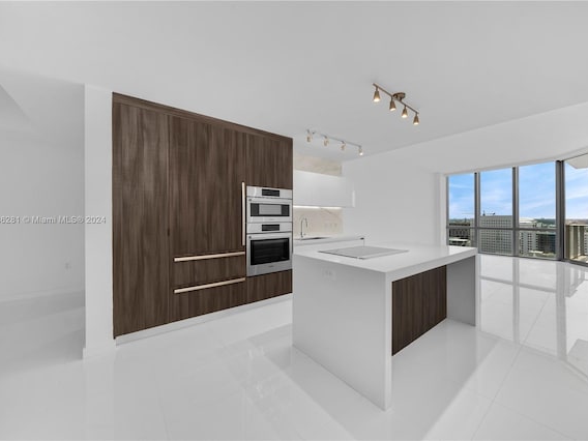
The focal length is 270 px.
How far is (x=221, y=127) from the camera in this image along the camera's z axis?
3134mm

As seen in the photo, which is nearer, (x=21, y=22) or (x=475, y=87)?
(x=21, y=22)

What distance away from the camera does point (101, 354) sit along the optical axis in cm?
231

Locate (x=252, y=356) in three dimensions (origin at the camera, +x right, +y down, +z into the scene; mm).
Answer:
(-328, 1087, 2170)

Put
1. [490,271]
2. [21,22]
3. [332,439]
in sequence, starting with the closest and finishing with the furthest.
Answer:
[332,439]
[21,22]
[490,271]

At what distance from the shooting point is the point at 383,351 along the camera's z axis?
1.52 m

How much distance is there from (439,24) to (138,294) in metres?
3.15

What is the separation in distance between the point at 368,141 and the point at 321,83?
2.01 m

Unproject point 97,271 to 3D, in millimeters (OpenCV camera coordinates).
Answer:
(-1667, 437, 2374)

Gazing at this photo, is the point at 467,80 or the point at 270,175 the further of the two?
the point at 270,175

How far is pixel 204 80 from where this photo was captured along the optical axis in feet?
7.59

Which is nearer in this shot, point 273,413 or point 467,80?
point 273,413

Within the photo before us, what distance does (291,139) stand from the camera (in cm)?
383

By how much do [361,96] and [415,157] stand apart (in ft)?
10.9

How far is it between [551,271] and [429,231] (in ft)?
7.27

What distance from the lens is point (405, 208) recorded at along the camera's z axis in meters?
5.81

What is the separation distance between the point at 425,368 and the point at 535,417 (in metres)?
0.62

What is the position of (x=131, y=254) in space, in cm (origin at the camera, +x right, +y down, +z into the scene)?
(-148, 31, 255)

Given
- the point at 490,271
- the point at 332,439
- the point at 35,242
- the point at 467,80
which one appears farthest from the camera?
the point at 490,271

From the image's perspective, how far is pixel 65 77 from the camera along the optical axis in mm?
2275

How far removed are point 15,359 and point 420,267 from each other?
3.18 metres

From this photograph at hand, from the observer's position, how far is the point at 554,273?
4707mm

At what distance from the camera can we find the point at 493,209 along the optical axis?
710 centimetres
